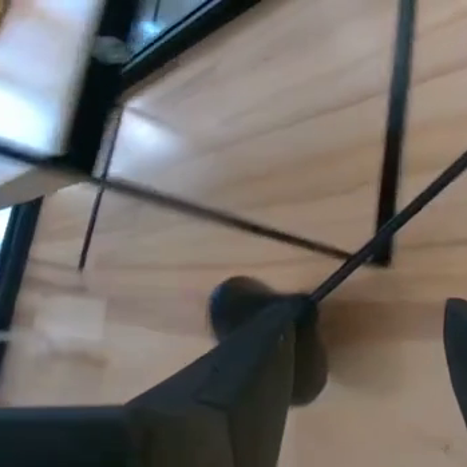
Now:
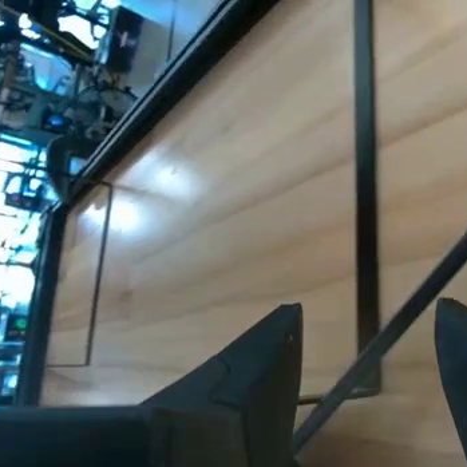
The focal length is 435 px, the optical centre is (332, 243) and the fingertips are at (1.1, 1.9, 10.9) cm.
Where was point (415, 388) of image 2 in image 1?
[422, 264]
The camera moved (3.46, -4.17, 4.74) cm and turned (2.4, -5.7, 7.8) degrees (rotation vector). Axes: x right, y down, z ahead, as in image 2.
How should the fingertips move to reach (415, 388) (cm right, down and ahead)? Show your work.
In image 1: (422, 264)
Lens distortion: small
Without the rotation = (422, 264) rotated by (-2.4, 5.7, -7.8) degrees = (472, 267)
Shift in y = 267 - 388 = -121 px
Pixels from centre = 267 - 243 = 24 px
Depth = (focal length * move down - pixels from centre * move ahead) / shift = (435 * (-4.17) - 24 * 4.74) / (-121) = (-1813.95 - 113.76) / (-121) = -1927.71 / (-121) = 15.9 cm
Right of the camera = (x - centre x) * depth / focal length = (415 - 332) * 15.9 / 435 = 3.0 cm
Down from the camera = (y - centre y) * depth / focal length = (388 - 243) * 15.9 / 435 = 5.3 cm
Offset = (right, down, depth) - fingertips = (3.0, 5.3, 15.9) - (1.1, 1.9, 10.9) = (1.9, 3.4, 5.0) cm
Between the fingers? no
